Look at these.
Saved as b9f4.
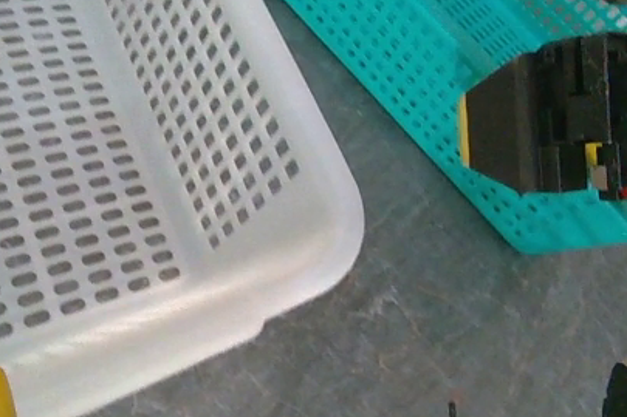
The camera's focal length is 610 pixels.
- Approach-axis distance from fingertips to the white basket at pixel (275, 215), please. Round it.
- 16 centimeters
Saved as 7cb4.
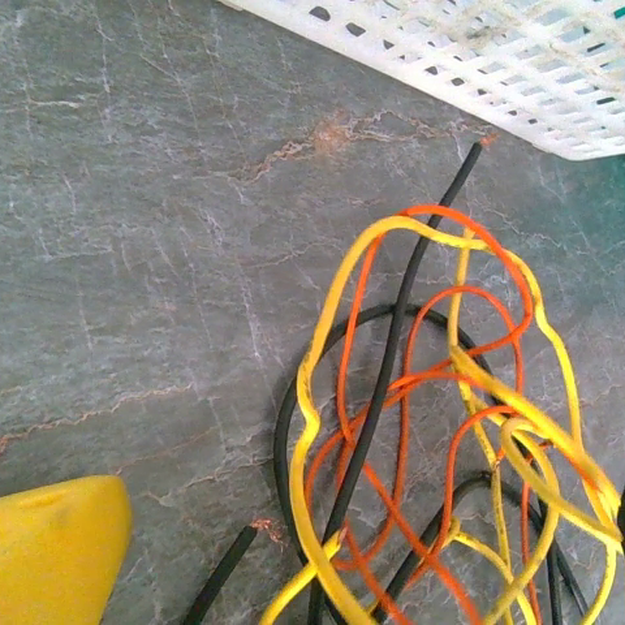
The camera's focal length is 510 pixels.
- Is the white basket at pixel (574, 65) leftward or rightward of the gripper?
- right
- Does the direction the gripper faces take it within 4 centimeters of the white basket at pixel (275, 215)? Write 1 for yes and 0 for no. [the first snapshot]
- 0
